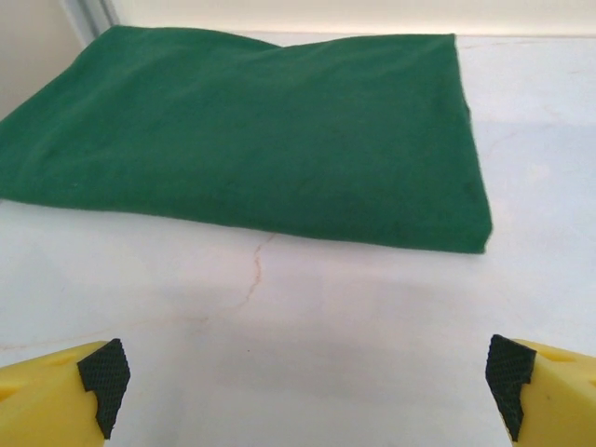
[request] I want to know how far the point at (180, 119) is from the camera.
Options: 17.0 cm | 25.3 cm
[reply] 25.3 cm
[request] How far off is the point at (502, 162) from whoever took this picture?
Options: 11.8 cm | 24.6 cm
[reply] 24.6 cm
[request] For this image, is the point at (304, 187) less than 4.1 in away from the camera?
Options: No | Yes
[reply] No
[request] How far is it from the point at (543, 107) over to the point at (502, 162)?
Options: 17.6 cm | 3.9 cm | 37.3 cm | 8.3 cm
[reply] 8.3 cm
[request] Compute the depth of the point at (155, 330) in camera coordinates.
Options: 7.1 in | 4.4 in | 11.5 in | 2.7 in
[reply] 7.1 in
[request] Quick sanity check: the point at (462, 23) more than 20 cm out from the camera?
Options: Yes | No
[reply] Yes
